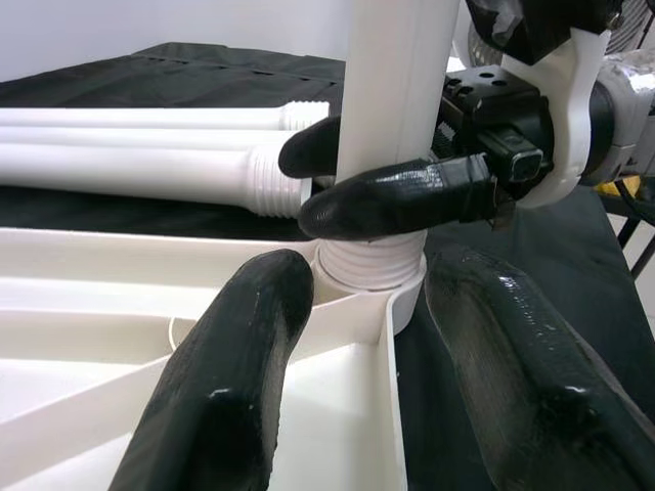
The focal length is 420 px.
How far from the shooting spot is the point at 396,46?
0.139 m

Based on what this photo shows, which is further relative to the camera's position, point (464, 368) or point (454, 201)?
point (454, 201)

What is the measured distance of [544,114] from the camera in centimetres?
15.5

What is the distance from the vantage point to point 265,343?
0.210 feet

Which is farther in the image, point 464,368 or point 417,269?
point 417,269

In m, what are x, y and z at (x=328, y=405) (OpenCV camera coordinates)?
(-0.002, 0.070, 0.181)

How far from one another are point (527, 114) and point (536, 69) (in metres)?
0.016

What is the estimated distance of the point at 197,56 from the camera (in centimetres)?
82.3

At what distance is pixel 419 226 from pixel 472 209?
22 millimetres

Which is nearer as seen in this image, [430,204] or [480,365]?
[480,365]

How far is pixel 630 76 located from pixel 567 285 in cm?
13.9

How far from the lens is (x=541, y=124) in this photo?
15.6 cm

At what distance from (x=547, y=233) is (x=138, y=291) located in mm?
286

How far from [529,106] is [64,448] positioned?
221 mm

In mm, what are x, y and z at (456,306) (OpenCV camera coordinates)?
(24, 12, 80)

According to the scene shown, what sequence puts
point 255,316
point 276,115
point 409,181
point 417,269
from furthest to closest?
point 276,115 > point 417,269 > point 409,181 > point 255,316

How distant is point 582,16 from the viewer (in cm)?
12.5

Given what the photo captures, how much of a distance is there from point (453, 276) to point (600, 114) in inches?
5.50

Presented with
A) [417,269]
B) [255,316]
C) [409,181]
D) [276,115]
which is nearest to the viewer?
[255,316]

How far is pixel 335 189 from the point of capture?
153 mm

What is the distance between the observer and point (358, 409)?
17.9 centimetres

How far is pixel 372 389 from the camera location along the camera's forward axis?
0.610 feet

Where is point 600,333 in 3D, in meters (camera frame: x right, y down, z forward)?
(0.152, 0.050, 0.235)
